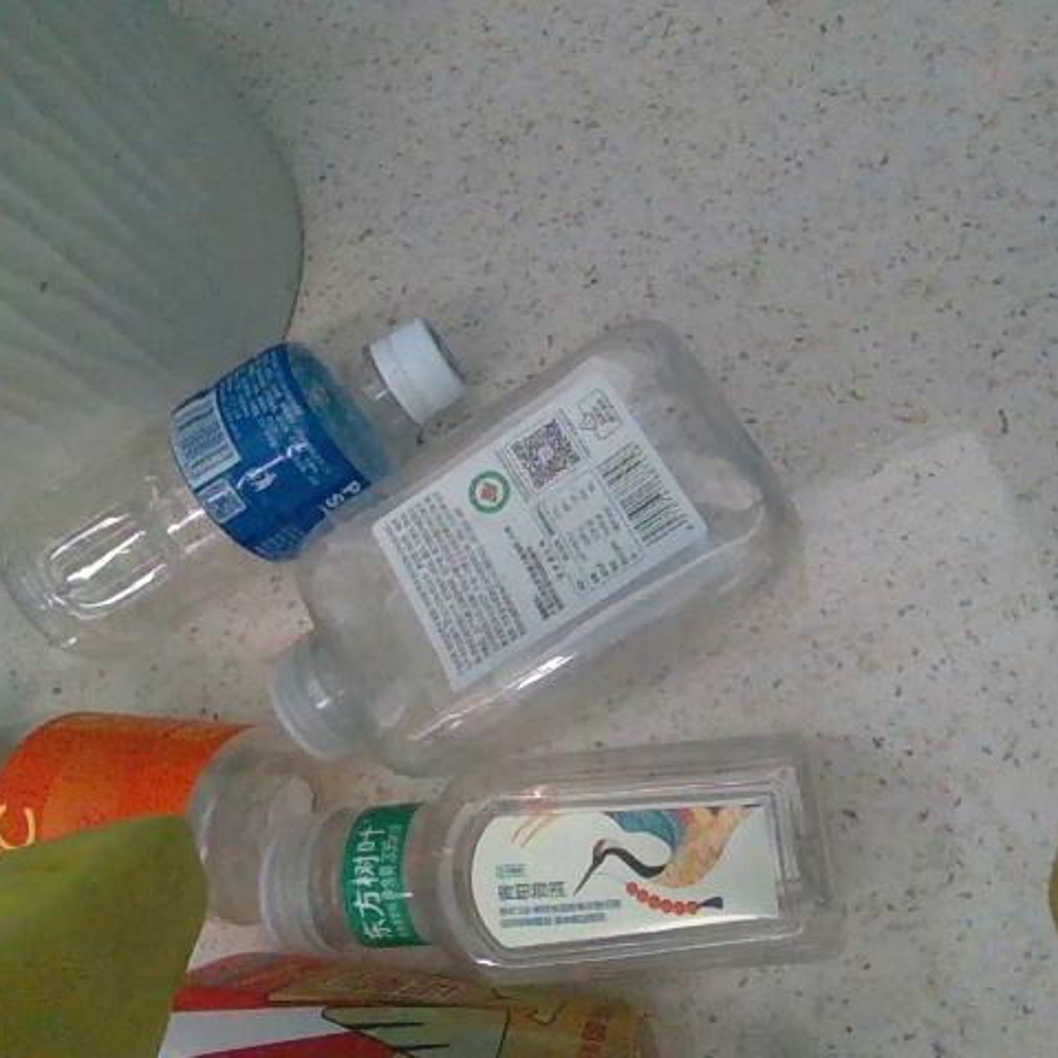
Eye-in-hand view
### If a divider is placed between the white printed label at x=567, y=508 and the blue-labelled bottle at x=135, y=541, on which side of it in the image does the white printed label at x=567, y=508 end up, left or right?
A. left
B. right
B

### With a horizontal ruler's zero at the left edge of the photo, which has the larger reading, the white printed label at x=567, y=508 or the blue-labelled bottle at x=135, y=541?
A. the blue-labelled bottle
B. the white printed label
B

